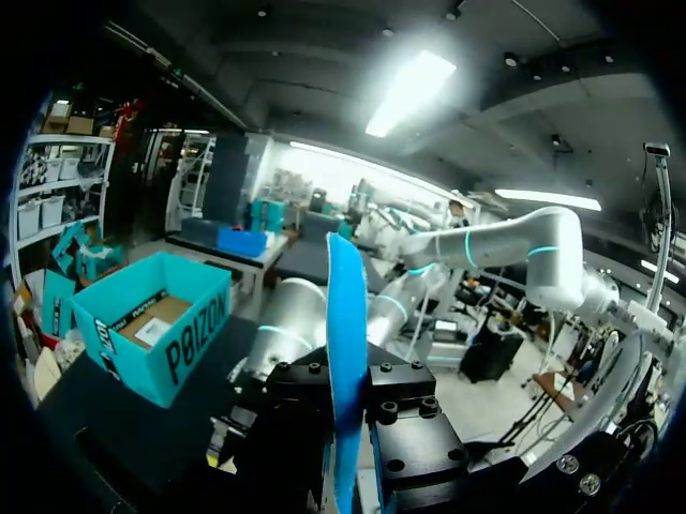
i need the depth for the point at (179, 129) 313.2 cm.
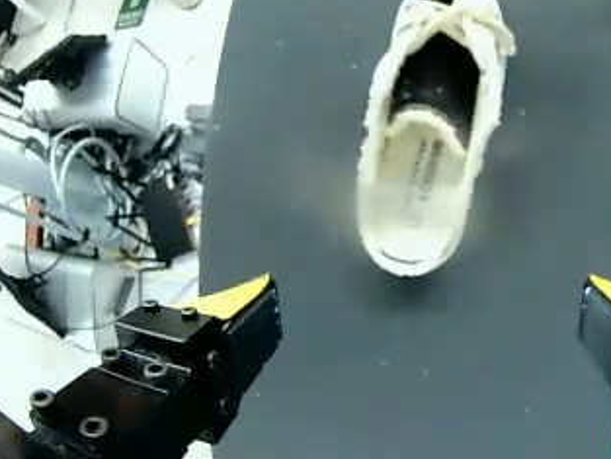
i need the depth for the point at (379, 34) 33.9 cm.
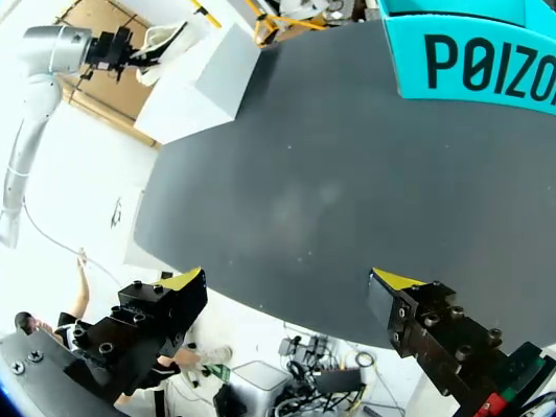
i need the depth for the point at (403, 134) 27.6 cm.
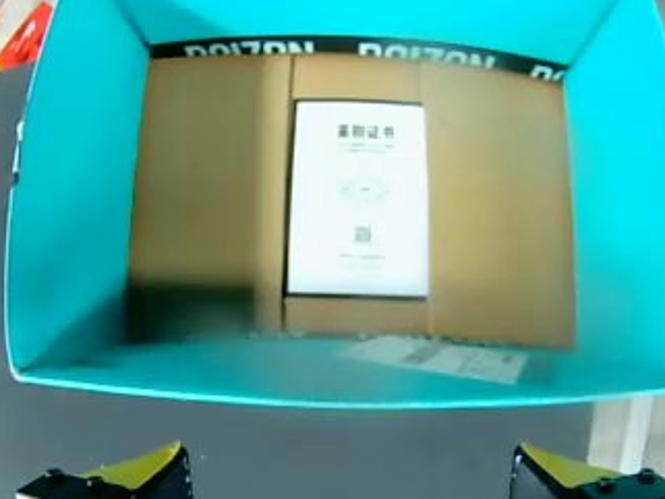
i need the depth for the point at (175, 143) 36.1 cm.
